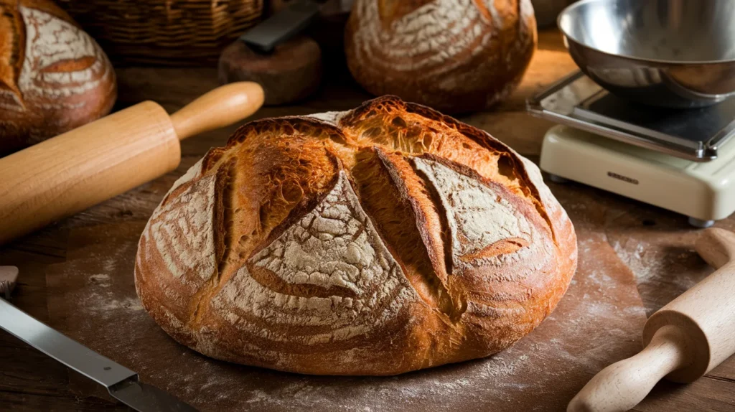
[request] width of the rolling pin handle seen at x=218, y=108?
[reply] 1.1 inches
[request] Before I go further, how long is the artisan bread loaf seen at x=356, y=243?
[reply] 9.3 inches
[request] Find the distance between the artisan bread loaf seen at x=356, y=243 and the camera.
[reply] 24.9 inches
